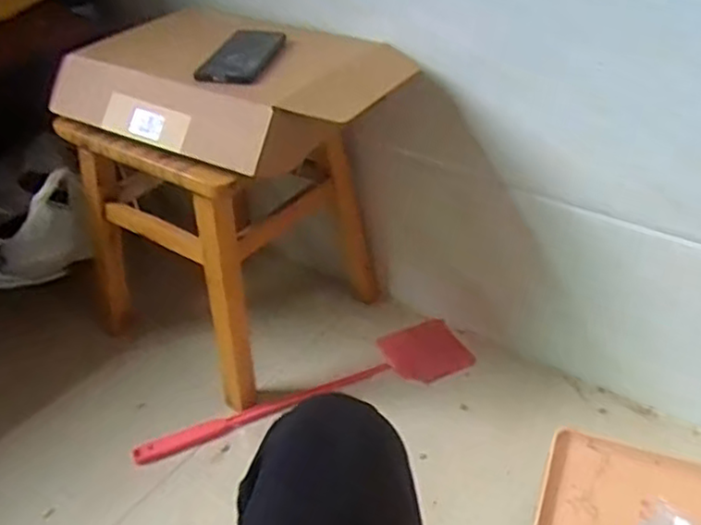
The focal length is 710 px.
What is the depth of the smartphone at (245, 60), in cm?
95.1
